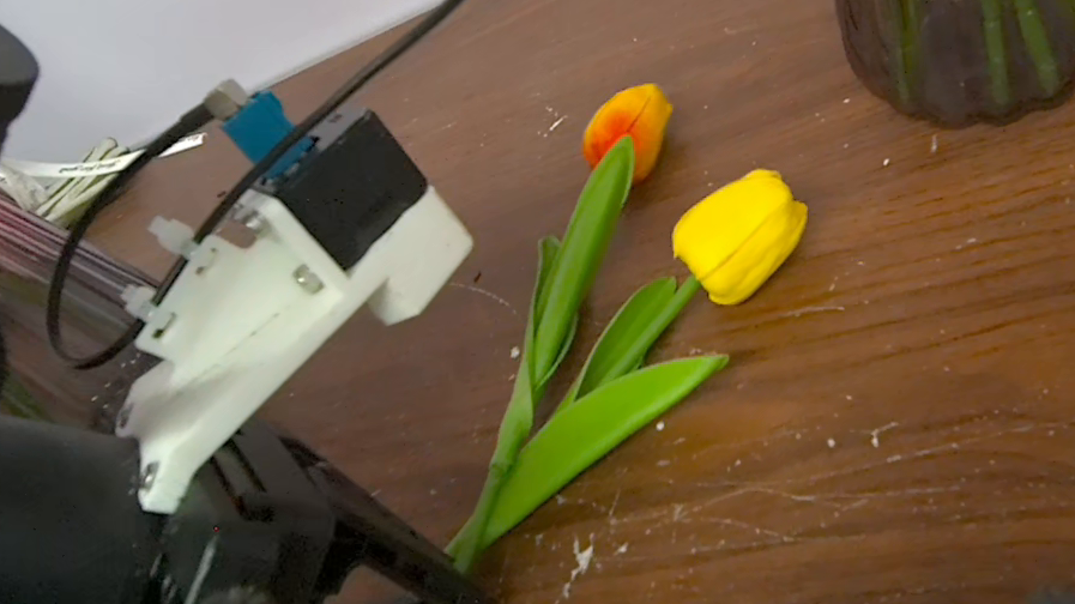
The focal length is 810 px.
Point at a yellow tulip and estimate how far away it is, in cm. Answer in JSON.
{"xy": [738, 235], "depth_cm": 27.0}
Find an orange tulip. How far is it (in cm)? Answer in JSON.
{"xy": [622, 119], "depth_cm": 35.9}
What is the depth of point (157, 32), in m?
0.688
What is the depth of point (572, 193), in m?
0.380
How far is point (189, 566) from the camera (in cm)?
16.7
